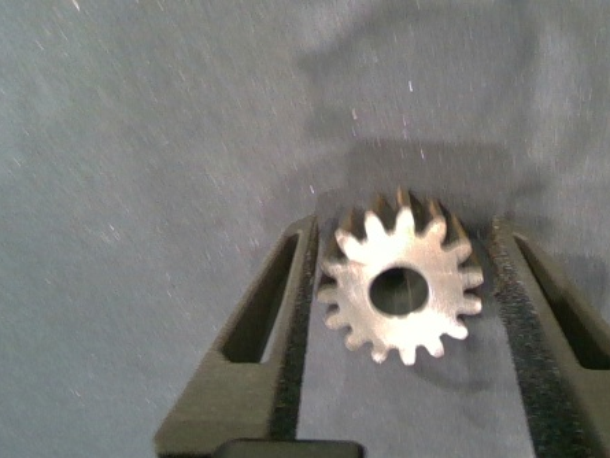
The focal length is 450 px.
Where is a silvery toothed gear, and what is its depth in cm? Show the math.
Location: (406, 258)
Endpoints: (326, 324), (469, 241)
Span in the image = √((469 - 326)² + (324 - 241)²) = 165 px
True span ≈ 4.1 cm
Depth = focal length × true span / span in the image = 450 × 4.1 / 165 = 11.2 cm
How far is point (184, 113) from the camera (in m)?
0.123
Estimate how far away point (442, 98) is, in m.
0.119
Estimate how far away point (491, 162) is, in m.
0.124
